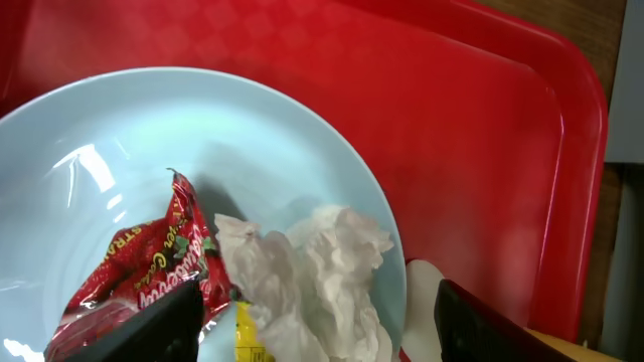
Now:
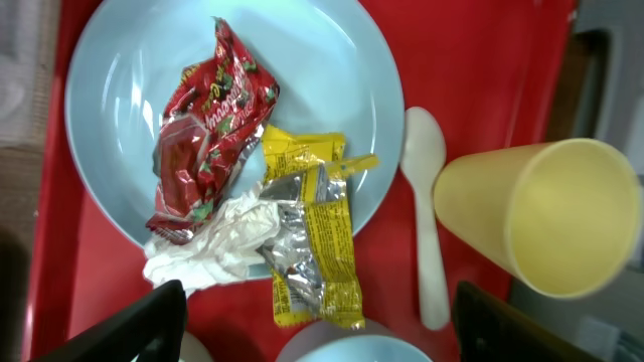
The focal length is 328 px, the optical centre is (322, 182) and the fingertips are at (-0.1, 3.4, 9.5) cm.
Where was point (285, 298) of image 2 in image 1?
out of view
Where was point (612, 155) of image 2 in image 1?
out of view
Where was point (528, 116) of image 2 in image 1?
[560, 267]
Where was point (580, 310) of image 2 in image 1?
out of view
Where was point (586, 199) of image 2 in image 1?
out of view
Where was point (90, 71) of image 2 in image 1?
out of view
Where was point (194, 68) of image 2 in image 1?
[132, 235]
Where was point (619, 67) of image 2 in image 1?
out of view
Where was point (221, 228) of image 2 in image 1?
out of view
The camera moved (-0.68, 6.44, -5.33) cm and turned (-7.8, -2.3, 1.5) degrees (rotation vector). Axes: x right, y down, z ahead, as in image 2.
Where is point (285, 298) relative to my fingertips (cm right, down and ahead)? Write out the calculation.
Match in image 1: out of view, so can't triangulate
Depth ≈ 18.9 cm
Right of the camera = (x - centre x) × depth / focal length = (285 - 322) × 18.9 / 328 = -2.1 cm
Down from the camera = (y - centre y) × depth / focal length = (298 - 182) × 18.9 / 328 = 6.7 cm
From the fingertips = (right, down, depth) - fingertips = (-2.1, 6.7, 18.9) - (-0.1, 3.4, 9.5) = (-2.0, 3.3, 9.4) cm
Between the fingers? no
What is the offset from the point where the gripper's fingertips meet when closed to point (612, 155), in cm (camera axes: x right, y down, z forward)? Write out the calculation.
Match in image 1: out of view, so can't triangulate
Depth ≈ 15.2 cm
Right of the camera ≈ 13.7 cm
Down from the camera ≈ -1.3 cm
From the fingertips = (right, down, depth) - fingertips = (13.7, -1.3, 15.2) - (-0.1, 3.4, 9.5) = (13.8, -4.7, 5.7) cm
Between the fingers? no
